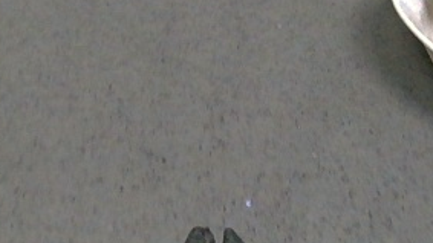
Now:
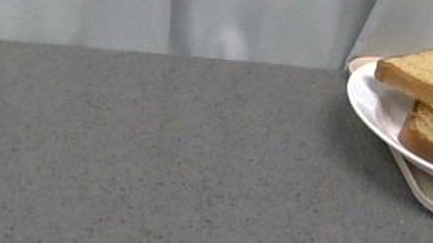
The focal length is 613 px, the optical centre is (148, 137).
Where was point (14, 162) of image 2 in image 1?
out of view
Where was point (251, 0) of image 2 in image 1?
out of view
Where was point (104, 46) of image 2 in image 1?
out of view
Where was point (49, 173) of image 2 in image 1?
[35, 78]
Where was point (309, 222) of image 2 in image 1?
[338, 146]
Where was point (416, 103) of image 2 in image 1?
out of view
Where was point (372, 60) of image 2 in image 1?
out of view
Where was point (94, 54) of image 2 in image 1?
out of view
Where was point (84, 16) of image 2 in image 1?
out of view
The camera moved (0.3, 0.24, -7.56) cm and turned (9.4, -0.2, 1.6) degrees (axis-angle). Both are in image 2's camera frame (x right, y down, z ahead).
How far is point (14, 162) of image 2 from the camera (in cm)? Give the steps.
Same point in image 1: out of view, so can't triangulate
Depth ≈ 52.2 cm
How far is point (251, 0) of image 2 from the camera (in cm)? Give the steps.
Same point in image 1: out of view, so can't triangulate
Depth ≈ 66.3 cm
